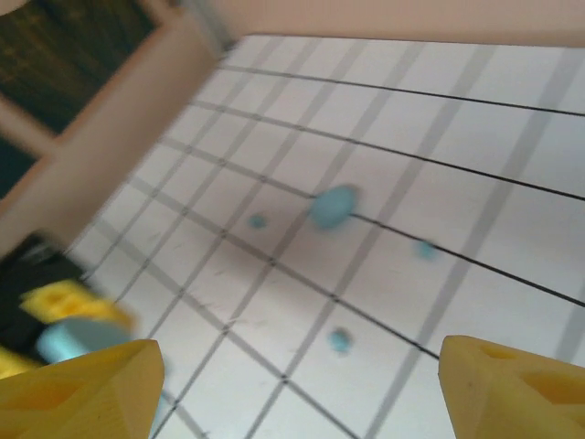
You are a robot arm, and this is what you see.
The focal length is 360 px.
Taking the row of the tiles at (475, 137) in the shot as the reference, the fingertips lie below it.
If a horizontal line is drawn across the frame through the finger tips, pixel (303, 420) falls below it.
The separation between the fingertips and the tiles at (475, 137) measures 0.414 meters.
